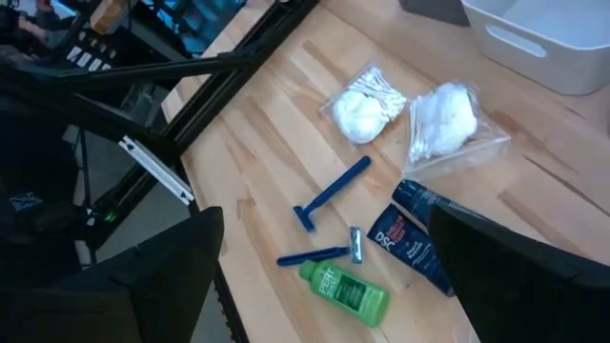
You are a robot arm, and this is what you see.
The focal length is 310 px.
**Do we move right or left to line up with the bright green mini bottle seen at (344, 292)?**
Right.

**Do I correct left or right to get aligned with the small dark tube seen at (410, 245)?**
Right.

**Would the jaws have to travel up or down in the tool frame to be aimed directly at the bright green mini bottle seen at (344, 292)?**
Down.

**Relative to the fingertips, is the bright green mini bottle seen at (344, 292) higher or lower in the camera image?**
Lower.

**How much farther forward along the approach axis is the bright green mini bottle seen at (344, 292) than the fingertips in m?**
0.150 m.

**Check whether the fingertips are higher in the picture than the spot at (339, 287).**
Yes.

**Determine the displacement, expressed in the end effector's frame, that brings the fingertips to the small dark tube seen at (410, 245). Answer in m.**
0.092 m to the right, 0.118 m down, 0.159 m forward.

